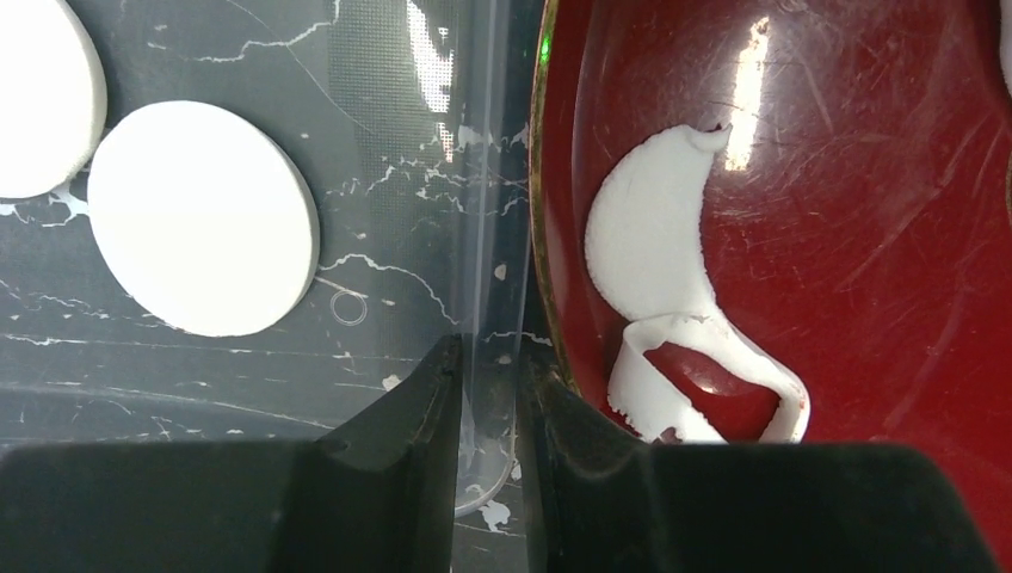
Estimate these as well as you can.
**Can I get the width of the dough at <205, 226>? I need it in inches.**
2.6 inches

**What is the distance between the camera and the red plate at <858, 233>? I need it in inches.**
5.1 inches

